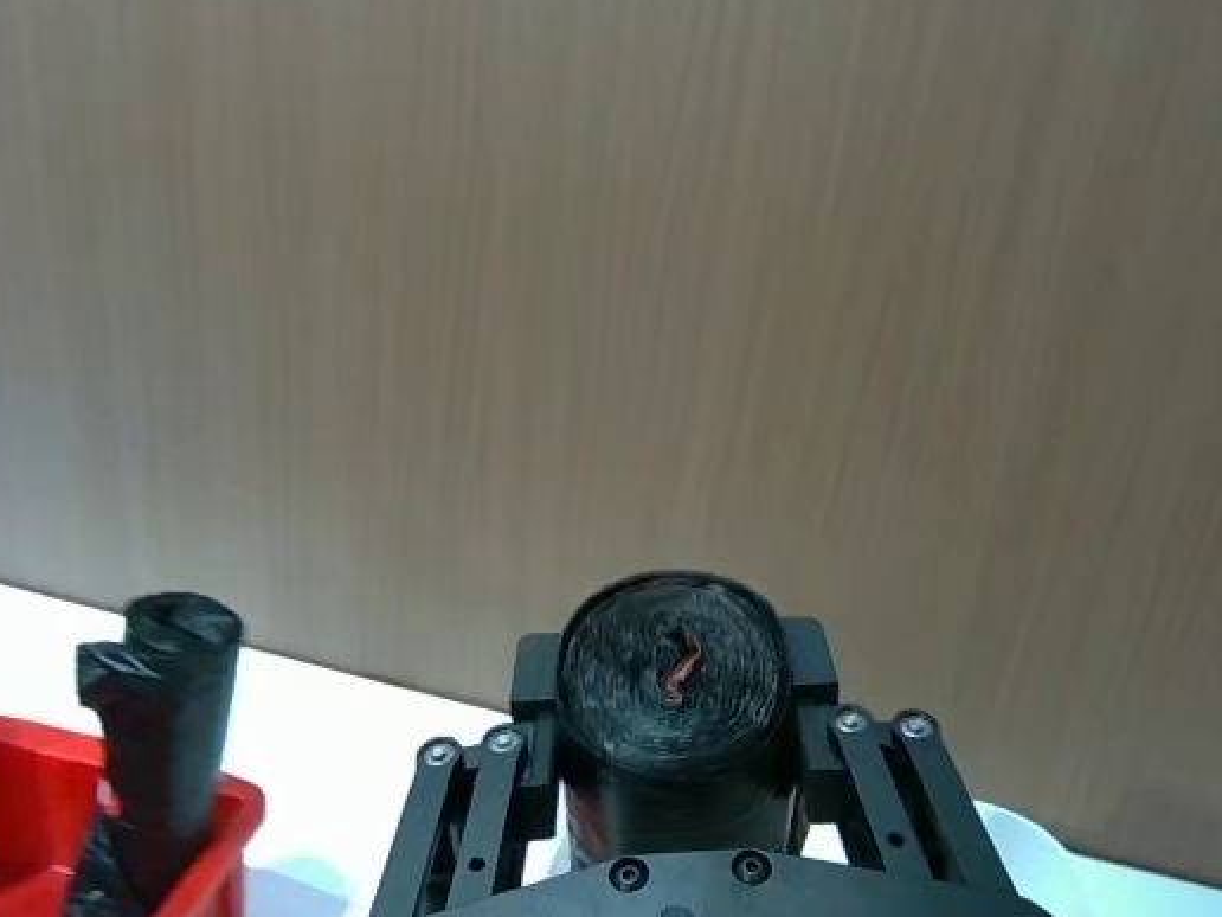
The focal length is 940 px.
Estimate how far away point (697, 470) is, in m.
0.488
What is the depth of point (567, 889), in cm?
10.3
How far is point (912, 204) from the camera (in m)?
0.423
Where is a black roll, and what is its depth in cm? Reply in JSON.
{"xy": [678, 752], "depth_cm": 13.1}
